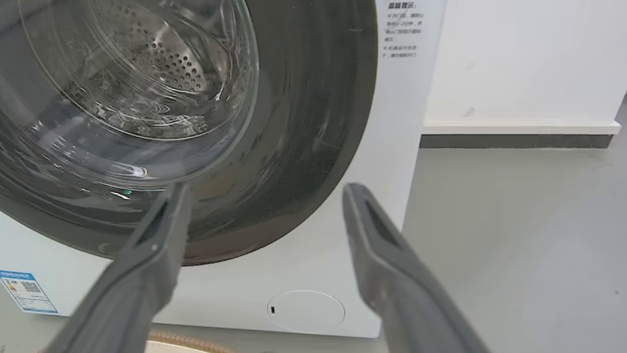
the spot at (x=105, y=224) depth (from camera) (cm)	44.6
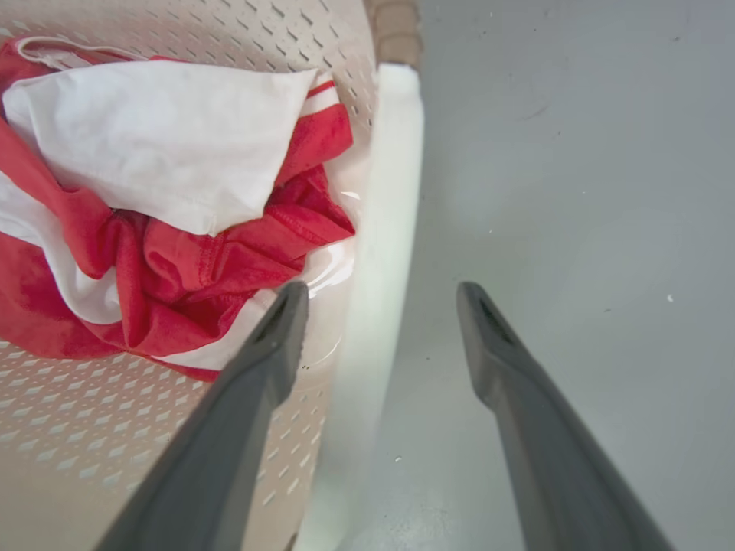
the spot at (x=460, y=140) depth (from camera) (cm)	23.4
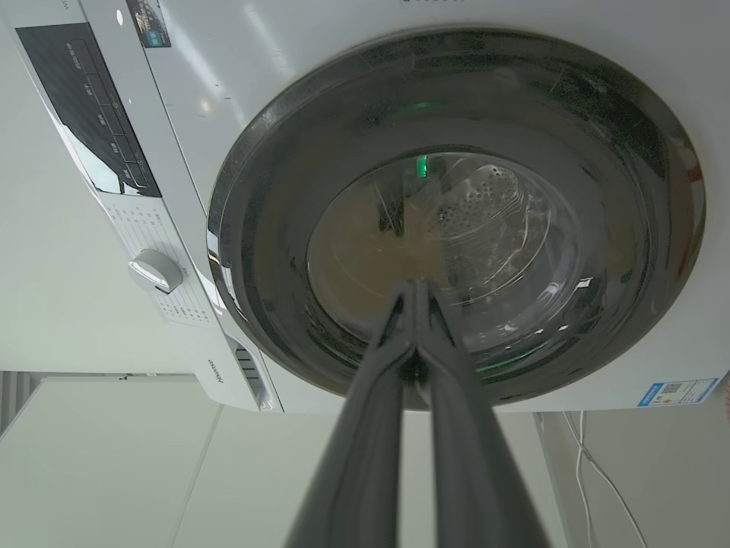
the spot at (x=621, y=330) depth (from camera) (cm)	41.1
